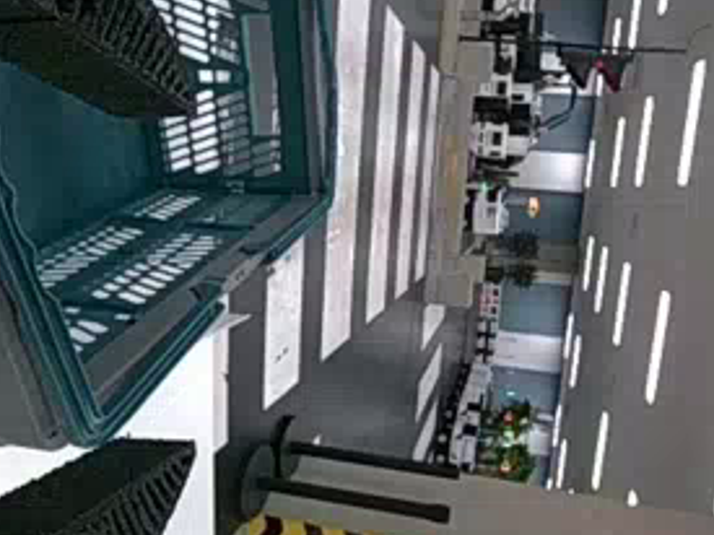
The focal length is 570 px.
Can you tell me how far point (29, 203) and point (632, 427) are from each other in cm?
743.6

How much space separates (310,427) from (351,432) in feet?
3.180

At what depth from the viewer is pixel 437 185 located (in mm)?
6693

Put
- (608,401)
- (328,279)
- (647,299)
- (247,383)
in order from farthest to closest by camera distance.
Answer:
(608,401), (647,299), (328,279), (247,383)

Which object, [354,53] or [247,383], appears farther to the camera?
[354,53]

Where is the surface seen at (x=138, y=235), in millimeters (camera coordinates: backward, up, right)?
(-407, 22, -151)

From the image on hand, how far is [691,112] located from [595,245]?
5.915 metres

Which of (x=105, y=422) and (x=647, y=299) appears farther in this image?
(x=647, y=299)

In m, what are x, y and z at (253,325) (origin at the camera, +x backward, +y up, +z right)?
(-2.428, -0.249, -0.433)

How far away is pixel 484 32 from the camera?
6.562 m

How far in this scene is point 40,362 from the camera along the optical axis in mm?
203

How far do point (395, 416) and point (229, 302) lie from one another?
3.955 meters

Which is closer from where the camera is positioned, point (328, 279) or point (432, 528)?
point (432, 528)

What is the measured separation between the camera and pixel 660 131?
6899mm

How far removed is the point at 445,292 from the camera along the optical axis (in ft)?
22.149

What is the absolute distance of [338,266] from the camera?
344.3 cm

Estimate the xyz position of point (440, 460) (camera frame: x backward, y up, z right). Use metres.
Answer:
(-8.992, -3.148, 1.359)

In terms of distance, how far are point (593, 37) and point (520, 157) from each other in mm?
4780

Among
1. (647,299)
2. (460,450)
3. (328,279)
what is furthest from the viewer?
(460,450)

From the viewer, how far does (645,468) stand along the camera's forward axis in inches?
230.60

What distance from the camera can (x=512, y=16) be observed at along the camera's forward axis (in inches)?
314.26

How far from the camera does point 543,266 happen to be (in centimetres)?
1383.9

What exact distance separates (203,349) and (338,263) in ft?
9.311
